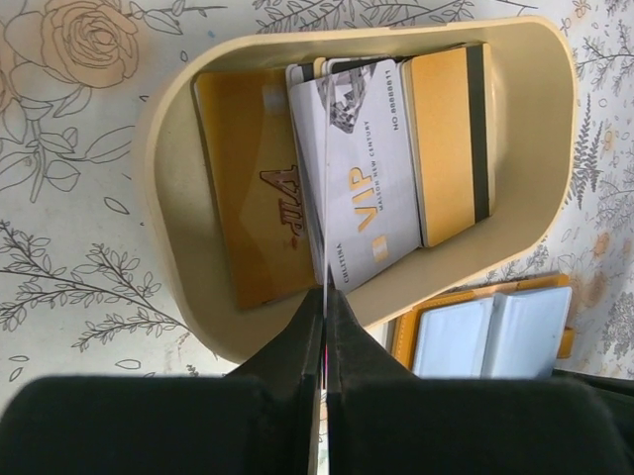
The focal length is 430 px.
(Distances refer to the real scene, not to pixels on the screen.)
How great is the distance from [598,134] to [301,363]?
299 mm

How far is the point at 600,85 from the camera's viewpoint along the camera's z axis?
0.273m

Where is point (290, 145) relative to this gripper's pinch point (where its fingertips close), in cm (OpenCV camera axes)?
(-1.3, -5.4, 1.0)

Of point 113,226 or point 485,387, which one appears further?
point 113,226

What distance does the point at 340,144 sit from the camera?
162 mm

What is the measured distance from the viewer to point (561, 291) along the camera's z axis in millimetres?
276

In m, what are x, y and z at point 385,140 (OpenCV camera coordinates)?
(0.029, -0.040, 0.176)

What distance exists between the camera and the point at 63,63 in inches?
5.11

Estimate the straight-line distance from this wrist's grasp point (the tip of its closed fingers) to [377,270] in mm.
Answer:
45

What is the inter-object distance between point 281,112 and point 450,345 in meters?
0.165

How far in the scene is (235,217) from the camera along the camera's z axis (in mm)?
155

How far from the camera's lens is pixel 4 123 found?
126 mm

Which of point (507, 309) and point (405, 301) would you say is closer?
point (405, 301)

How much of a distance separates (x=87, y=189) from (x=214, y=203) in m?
0.040

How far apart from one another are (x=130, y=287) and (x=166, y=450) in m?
0.136

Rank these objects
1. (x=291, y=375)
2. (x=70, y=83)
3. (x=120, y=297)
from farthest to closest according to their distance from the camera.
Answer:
1. (x=120, y=297)
2. (x=70, y=83)
3. (x=291, y=375)

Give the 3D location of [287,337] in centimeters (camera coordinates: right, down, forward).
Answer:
(-0.7, 2.3, 9.8)

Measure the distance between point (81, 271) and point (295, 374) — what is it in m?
0.103

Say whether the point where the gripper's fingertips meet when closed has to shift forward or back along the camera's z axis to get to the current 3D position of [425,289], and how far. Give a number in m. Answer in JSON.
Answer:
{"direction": "forward", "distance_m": 0.025}

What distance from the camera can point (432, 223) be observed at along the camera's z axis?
198mm

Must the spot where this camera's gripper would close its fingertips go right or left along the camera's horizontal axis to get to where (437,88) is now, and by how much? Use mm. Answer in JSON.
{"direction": "right", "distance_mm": 48}

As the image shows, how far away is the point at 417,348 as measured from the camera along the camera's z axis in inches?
8.95

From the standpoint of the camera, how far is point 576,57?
0.253 m

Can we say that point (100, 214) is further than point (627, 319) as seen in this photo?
No

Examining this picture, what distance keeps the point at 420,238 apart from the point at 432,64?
0.077 metres

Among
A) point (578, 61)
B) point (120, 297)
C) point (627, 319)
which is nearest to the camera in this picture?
point (120, 297)

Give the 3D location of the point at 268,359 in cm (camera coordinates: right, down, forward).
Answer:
(-0.9, 2.4, 8.4)
